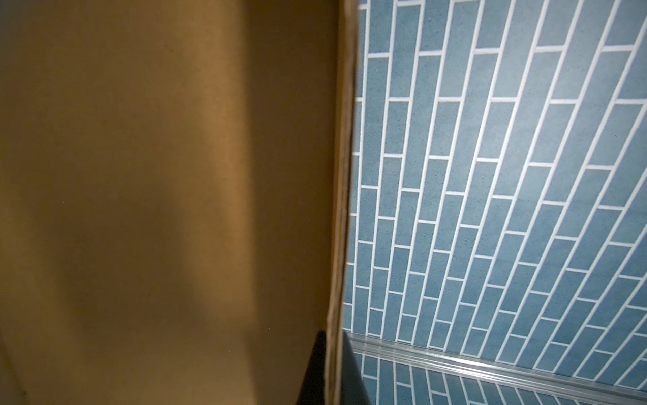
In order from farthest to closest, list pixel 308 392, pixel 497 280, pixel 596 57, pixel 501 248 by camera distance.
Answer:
pixel 497 280 > pixel 501 248 > pixel 596 57 > pixel 308 392

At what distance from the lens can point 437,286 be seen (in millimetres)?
537

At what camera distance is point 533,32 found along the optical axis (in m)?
0.332

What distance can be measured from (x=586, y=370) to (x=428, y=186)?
57.8cm

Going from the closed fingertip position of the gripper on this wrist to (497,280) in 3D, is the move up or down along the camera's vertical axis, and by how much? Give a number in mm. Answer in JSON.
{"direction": "down", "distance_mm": 88}

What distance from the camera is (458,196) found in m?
0.446

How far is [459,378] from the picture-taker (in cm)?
58.5

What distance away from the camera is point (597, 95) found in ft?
1.123

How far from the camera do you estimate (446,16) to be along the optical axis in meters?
0.348

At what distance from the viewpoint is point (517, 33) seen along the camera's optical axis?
336 mm

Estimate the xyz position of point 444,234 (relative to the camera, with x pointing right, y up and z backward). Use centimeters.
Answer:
(24.4, -4.4, -48.2)

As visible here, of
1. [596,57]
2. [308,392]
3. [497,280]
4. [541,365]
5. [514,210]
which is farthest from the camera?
[541,365]

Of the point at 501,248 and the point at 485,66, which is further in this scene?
the point at 501,248

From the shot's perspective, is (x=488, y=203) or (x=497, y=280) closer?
(x=488, y=203)

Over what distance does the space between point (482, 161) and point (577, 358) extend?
517 millimetres

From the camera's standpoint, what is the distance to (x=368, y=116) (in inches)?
16.79

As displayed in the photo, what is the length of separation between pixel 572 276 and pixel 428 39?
0.509 meters

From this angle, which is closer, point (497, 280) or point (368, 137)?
point (368, 137)

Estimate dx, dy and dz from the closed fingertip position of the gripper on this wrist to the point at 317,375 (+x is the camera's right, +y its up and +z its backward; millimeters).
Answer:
(-2, 4, 24)

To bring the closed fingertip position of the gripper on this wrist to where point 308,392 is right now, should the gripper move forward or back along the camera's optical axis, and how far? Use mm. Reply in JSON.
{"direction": "back", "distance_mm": 30}

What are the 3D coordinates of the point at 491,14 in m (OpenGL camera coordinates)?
(0.238, 0.272, -0.335)

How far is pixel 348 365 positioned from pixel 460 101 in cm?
43.8

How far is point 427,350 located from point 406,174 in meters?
0.465

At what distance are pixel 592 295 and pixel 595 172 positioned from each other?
0.830ft

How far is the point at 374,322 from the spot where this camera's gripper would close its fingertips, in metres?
0.594

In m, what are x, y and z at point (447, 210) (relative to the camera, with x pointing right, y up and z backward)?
(0.239, 0.003, -0.461)

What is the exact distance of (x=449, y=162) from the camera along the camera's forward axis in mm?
425
